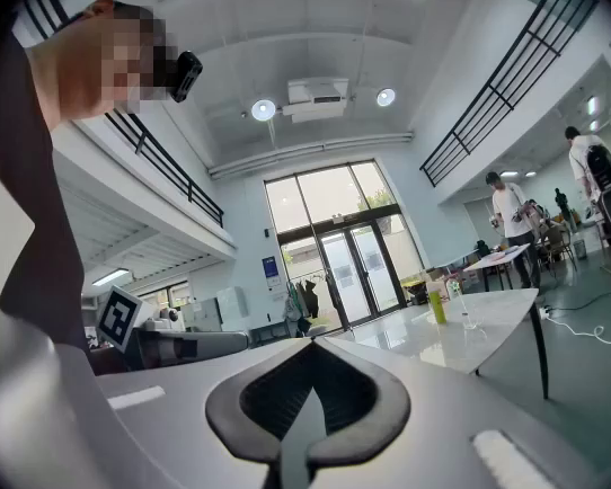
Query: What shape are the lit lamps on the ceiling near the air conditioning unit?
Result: The lit lamps are round.
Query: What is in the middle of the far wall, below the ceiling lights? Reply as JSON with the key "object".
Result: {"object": "glass double doors"}
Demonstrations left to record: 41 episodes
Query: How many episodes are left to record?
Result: There are 41 episodes left to record.
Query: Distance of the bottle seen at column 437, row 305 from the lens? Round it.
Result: Measured from the camera, the bottle seen at column 437, row 305 is 0.7 m away.
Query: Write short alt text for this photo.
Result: A wide-angle view from a gripper of a bright, high-ceilinged room with white tables and several people.
